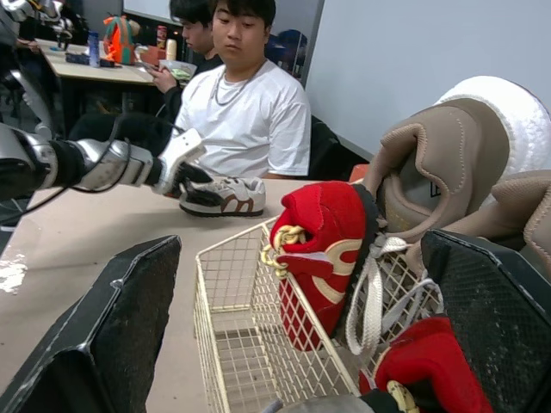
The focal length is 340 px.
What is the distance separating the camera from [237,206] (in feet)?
1.924

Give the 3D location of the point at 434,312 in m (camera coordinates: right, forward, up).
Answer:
(0.100, 0.207, -0.062)

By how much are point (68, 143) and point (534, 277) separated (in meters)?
0.464

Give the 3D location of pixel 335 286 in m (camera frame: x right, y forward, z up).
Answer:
(0.045, 0.247, -0.055)

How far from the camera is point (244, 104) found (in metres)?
0.958

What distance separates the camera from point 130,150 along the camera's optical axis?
467 millimetres

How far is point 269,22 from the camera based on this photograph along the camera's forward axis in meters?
0.888

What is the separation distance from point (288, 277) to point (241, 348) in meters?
0.145

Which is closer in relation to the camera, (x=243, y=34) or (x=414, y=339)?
(x=414, y=339)

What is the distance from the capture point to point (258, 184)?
1.973 ft

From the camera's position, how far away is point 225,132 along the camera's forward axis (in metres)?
0.980

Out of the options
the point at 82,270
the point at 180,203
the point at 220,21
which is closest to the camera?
the point at 82,270

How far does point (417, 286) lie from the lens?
21.5 centimetres

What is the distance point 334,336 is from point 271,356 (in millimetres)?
110

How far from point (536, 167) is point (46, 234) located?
1.807 feet

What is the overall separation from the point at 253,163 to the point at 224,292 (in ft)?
2.014

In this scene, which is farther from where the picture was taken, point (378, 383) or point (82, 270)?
point (82, 270)

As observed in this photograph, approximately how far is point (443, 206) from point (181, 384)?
0.272 m

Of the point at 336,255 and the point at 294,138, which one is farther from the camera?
the point at 294,138

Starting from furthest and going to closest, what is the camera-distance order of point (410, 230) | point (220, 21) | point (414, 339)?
1. point (220, 21)
2. point (410, 230)
3. point (414, 339)

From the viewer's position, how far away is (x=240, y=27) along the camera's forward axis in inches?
34.02

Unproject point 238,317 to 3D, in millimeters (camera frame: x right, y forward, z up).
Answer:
(-41, 393, -123)

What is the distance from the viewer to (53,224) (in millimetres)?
487
